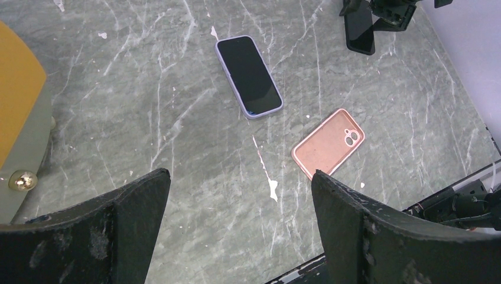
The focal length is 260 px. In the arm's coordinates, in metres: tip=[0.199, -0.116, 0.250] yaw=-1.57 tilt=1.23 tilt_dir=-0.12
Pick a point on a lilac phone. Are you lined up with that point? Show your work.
Lilac phone: pixel (248, 76)
Spot straight below the gripper: (192, 206)
Error right in the picture ≈ 0.075 m
Error up in the picture ≈ 0.218 m
Picture right, in the arm's axes = (cos(yaw), sin(yaw)) = (cos(-1.57), sin(-1.57)) = (0.001, -1.000)
Picture up, in the arm's axes = (-sin(yaw), cos(yaw)) = (1.000, 0.001)
Move = error right · picture right + error up · picture up = 0.075 · (0.001, -1.000) + 0.218 · (1.000, 0.001) = (0.218, -0.075) m
New position = tip + move = (0.199, -0.116) + (0.218, -0.075) = (0.417, -0.191) m
Length of the move = √(0.218² + (-0.075)²) = 0.231 m
Lined up (within 0.02 m)? 0.231 ≥ 0.02, so no
